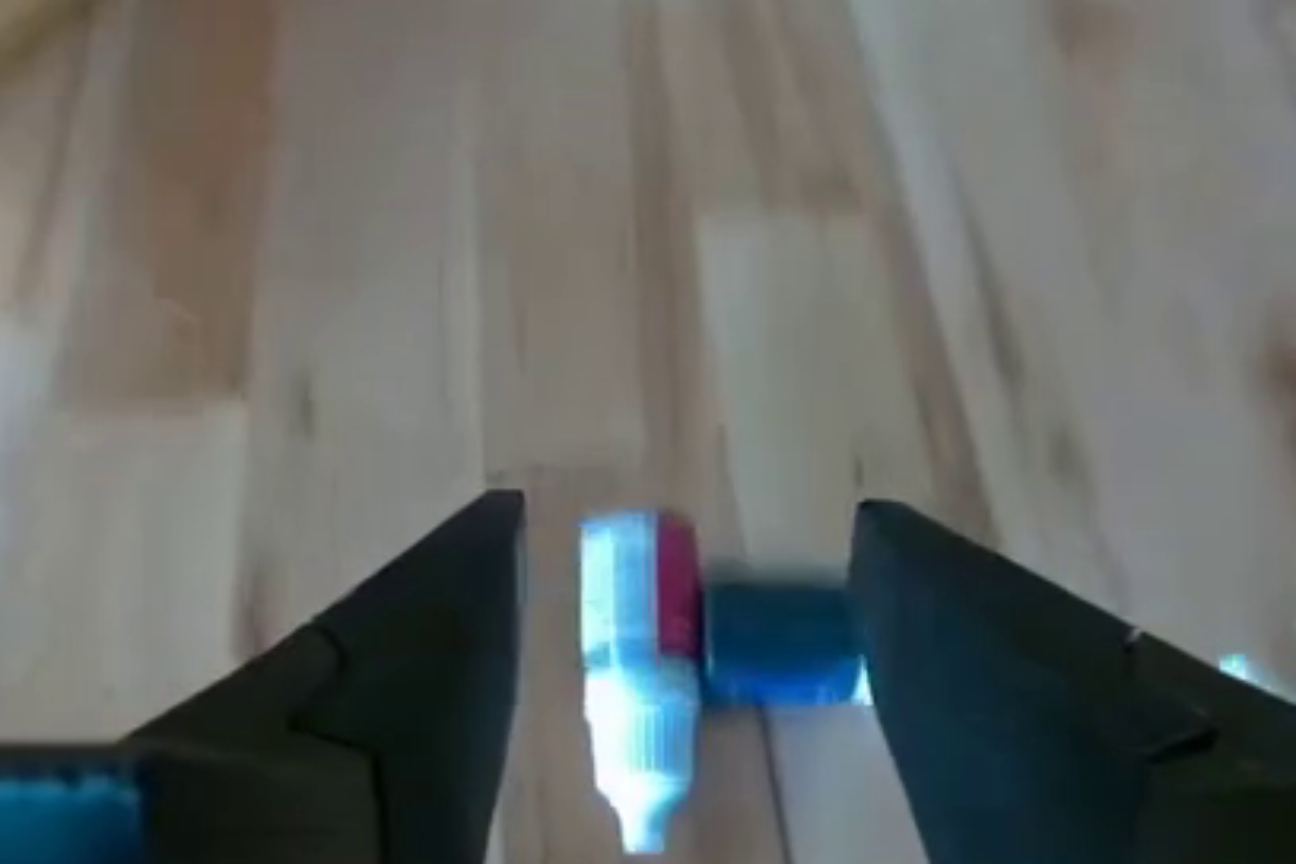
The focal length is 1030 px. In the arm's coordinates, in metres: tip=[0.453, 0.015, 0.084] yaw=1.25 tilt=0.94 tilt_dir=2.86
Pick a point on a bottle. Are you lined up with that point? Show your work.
Bottle: pixel (643, 563)
Spot straight below the gripper: (705, 694)
Offset right in the image ≈ -0.009 m
Offset up in the image ≈ 0.019 m
Image right, in the arm's axes = (cos(yaw), sin(yaw)) = (cos(1.25), sin(1.25)) = (0.315, 0.949)
Image up, in the arm's axes = (-sin(yaw), cos(yaw)) = (-0.949, 0.315)
Move = offset right × image right + offset up × image up = -0.009 × (0.315, 0.949) + 0.019 × (-0.949, 0.315) = (-0.021, -0.003) m
New position = tip + move = (0.453, 0.015) + (-0.021, -0.003) = (0.432, 0.012) m
Distance to move = √((-0.021)² + (-0.003)²) = 0.021 m
Lined up (within 0.02 m)? 0.021 ≥ 0.02, so no
